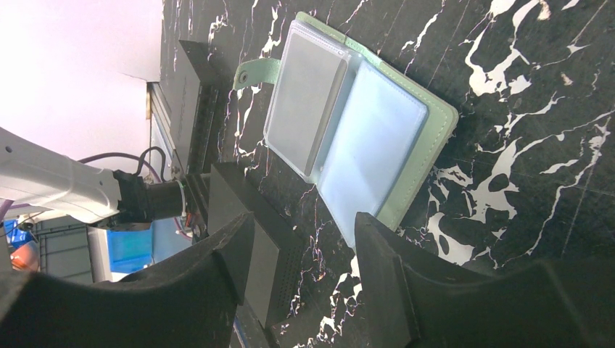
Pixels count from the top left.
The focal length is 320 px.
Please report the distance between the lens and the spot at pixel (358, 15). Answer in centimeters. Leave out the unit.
19.1
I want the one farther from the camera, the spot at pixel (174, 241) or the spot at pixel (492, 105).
spot at pixel (174, 241)
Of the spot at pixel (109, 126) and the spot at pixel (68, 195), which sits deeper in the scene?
spot at pixel (109, 126)
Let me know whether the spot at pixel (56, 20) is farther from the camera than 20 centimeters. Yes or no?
Yes
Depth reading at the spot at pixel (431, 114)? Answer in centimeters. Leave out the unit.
13.8
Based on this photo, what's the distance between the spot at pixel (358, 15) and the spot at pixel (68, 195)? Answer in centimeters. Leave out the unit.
37.5
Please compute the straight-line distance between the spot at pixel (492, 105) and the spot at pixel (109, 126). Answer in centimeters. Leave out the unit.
79.7
